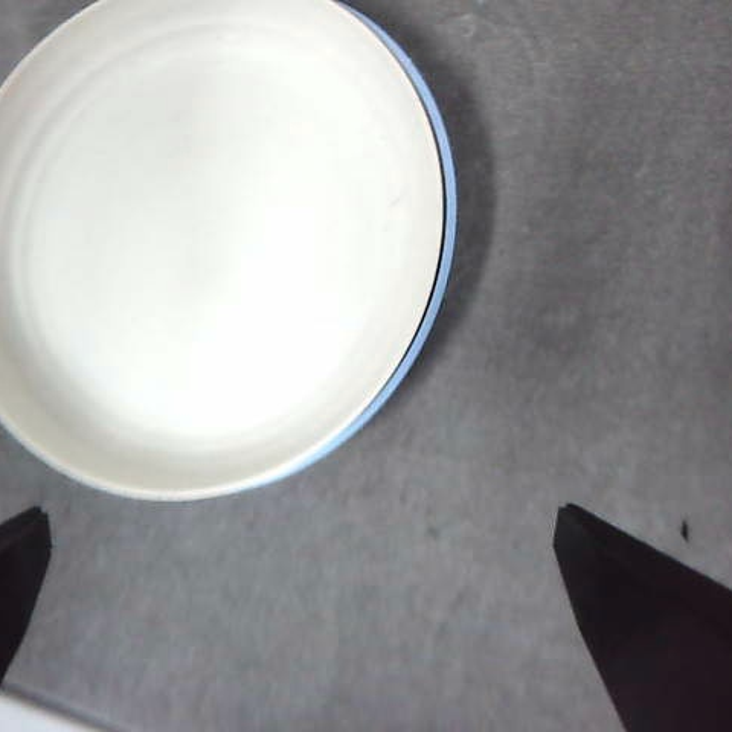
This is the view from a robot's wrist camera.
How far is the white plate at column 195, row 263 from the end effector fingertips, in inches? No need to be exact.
8 inches

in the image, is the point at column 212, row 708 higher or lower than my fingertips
lower

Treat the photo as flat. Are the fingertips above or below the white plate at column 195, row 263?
below

